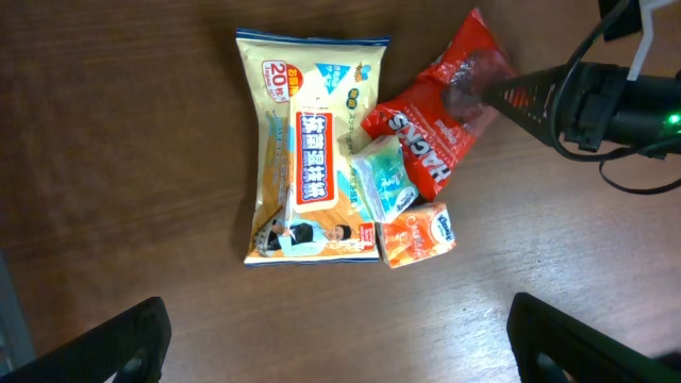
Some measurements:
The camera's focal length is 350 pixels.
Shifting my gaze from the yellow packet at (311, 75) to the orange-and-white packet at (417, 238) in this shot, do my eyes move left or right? right
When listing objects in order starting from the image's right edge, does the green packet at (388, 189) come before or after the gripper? before
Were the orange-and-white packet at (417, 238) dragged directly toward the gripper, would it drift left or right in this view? left
